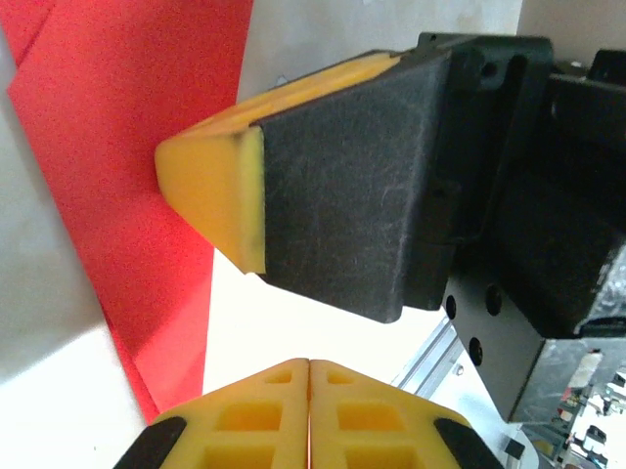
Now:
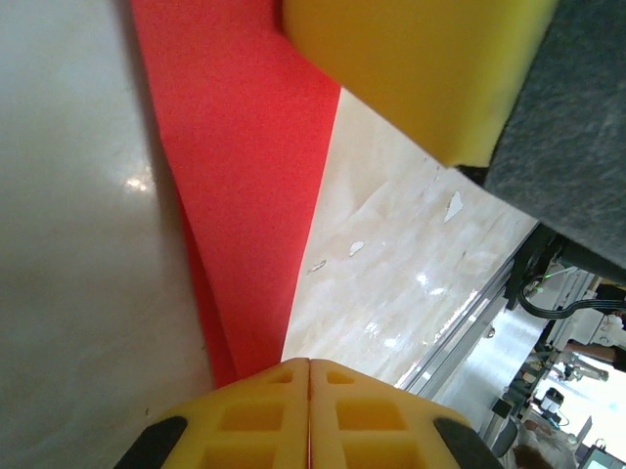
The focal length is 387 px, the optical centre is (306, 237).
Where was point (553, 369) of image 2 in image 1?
[588, 404]
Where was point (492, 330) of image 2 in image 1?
[461, 368]
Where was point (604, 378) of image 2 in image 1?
out of view
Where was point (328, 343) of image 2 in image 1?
hidden
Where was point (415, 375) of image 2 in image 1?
hidden
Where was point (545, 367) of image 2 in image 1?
[580, 403]
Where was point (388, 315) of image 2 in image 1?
hidden
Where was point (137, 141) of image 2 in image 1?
[67, 272]
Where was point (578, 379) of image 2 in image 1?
[618, 413]
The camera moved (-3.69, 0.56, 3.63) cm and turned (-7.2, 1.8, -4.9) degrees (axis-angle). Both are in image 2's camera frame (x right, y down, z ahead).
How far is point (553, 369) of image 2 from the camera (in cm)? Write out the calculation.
Same point in image 1: (588, 404)
Lens distortion: small
Without the rotation = (588, 404) rotated by (7.2, -1.8, 4.9) degrees = (545, 367)
Parallax in x = 545 - 553 = -8 px, too small to triangulate
Estimated depth: about 332.6 cm
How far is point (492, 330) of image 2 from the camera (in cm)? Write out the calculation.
Same point in image 1: (461, 368)
Lens distortion: small
Without the rotation = (461, 368) rotated by (7.2, -1.8, 4.9) degrees = (433, 326)
Parallax in x = 433 - 492 = -59 px
Pixels from centre = 433 - 306 = 127 px
Depth = (focal length * move right - pixels from centre * move ahead) / parallax = (387 * (-3.69) - 127 * 3.63) / (-59) = (-1428.03 - 461.01) / (-59) = -1889.04 / (-59) = 32.0 cm
